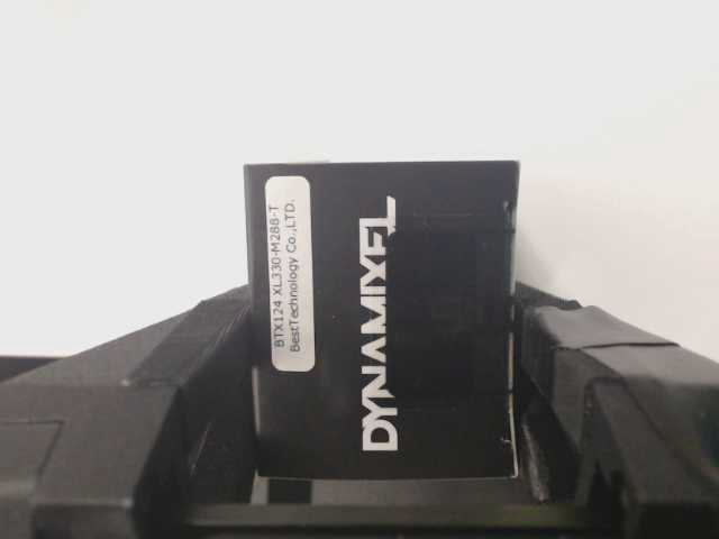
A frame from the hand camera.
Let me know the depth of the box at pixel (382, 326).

Estimated at 13.6 centimetres.

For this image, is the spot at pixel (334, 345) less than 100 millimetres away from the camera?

No

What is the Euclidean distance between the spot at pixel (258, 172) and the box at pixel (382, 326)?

Around 3.6 centimetres.

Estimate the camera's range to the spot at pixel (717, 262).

That's 18.3 centimetres.

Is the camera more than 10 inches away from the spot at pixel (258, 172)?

No

